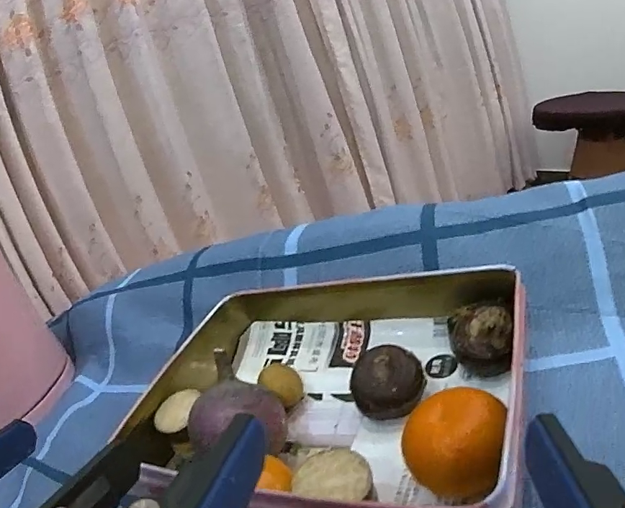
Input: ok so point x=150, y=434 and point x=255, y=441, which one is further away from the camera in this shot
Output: point x=150, y=434
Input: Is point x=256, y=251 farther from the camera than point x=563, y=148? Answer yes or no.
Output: no
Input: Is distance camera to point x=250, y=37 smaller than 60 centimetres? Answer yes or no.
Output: no
